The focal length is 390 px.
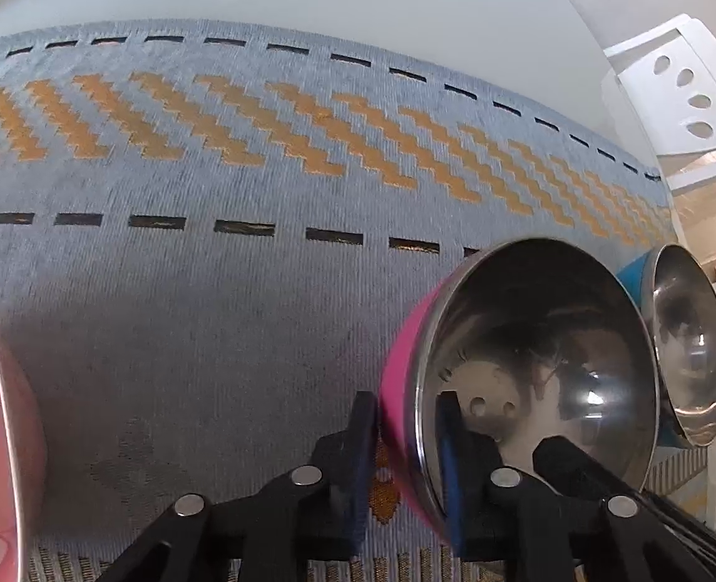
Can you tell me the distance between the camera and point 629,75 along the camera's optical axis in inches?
21.13

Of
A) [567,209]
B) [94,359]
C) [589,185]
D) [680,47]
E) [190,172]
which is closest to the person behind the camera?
[94,359]

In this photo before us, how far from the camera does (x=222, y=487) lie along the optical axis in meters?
0.12

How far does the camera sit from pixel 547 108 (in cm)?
26.7

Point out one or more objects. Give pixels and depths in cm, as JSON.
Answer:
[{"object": "pink bowl", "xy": [524, 372], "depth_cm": 15.8}]

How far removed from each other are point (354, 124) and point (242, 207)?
0.08m

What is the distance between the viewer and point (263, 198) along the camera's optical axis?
16.6 centimetres

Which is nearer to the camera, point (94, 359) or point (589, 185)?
point (94, 359)

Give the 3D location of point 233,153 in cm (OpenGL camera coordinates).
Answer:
(-6.0, 6.4, -16.7)

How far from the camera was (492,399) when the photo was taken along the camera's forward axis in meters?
0.15

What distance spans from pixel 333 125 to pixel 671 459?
33.3cm

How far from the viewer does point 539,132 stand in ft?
0.82

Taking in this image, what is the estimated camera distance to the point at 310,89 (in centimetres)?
19.3

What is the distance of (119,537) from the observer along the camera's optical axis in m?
0.10

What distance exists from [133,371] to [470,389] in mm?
136

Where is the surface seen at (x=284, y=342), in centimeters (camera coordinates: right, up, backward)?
(-2.9, -2.0, -15.0)

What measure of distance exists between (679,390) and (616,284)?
0.372 feet

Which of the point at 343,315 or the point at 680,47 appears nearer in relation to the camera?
the point at 343,315
